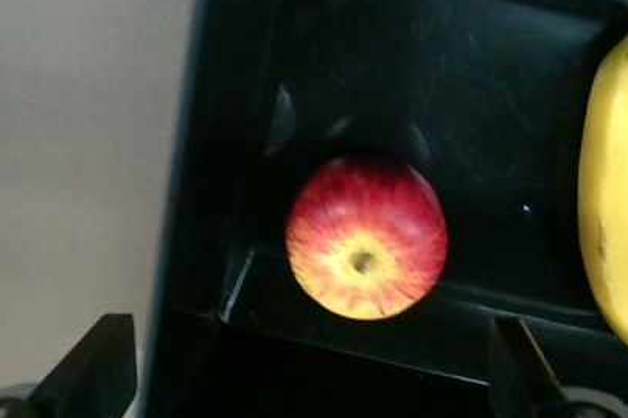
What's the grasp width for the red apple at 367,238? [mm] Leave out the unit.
72

